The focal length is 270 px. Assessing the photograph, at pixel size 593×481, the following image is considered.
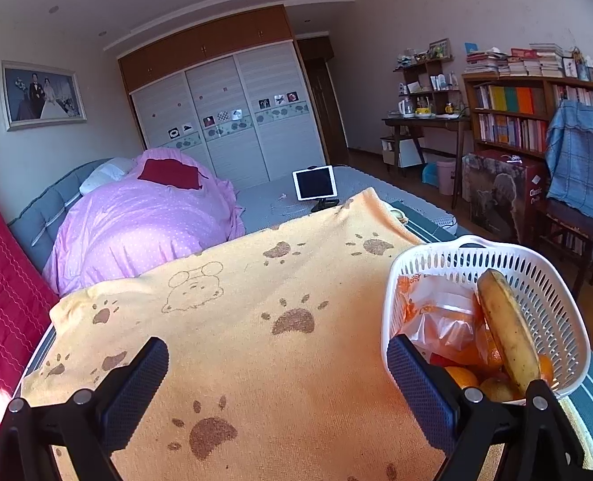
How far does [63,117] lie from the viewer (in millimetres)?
1519

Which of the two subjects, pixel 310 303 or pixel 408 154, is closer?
pixel 310 303

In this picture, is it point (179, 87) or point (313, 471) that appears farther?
point (179, 87)

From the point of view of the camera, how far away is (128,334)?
12.47 inches

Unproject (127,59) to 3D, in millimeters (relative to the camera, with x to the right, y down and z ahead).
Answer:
(-2301, -2646, 2690)

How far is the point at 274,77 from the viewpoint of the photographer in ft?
10.658

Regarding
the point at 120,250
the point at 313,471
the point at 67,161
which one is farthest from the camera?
the point at 67,161

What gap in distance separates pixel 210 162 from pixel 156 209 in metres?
2.740

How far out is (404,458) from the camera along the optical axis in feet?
0.451

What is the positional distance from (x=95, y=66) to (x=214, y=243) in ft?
9.872

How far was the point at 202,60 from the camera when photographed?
9.718ft

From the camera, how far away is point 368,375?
21.0cm

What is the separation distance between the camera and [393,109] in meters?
3.213

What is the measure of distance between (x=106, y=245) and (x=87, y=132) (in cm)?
191.7

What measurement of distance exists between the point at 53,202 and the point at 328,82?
212.04 inches

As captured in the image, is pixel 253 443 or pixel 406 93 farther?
pixel 406 93

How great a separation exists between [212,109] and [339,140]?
9.497 feet

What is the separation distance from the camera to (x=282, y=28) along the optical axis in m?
2.942

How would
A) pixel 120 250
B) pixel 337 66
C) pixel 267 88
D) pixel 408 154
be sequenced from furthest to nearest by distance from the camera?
pixel 337 66 → pixel 267 88 → pixel 408 154 → pixel 120 250

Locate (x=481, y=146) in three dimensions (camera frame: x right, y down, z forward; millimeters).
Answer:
(1543, -810, 1809)

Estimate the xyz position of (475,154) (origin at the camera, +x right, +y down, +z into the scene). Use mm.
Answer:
(1263, -619, 1561)

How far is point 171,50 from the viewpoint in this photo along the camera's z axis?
9.203ft

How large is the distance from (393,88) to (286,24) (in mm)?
1694
